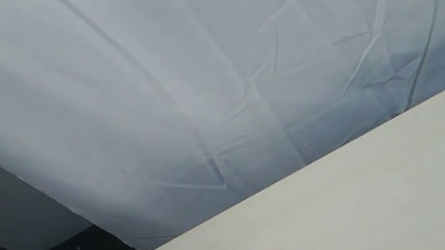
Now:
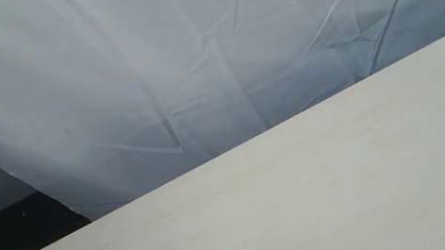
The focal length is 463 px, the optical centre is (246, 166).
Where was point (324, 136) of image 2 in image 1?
[362, 171]
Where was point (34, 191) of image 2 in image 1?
[90, 224]
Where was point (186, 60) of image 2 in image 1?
[230, 104]
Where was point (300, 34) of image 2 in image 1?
[336, 76]
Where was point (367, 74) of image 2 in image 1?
[402, 110]
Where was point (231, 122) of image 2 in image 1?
[272, 159]
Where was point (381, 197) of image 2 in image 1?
[419, 230]
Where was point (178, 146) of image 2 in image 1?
[223, 183]
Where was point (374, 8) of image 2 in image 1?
[407, 50]
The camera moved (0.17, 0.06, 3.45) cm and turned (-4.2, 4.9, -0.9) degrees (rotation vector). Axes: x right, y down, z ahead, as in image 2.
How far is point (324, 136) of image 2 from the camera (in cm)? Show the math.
In image 1: (362, 171)
Lens distortion: small
Without the rotation = (362, 171) rotated by (4.2, -4.9, 0.9) degrees = (321, 139)
Shift in x = 321 - 324 = -3 px, too small to triangulate
Estimated depth ~ 51.6 cm
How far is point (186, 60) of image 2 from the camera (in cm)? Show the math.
In image 1: (230, 104)
Lens distortion: small
Without the rotation = (230, 104) rotated by (4.2, -4.9, 0.9) degrees = (191, 68)
Shift in y = 68 - 60 = 8 px, too small to triangulate
Estimated depth ~ 53.8 cm
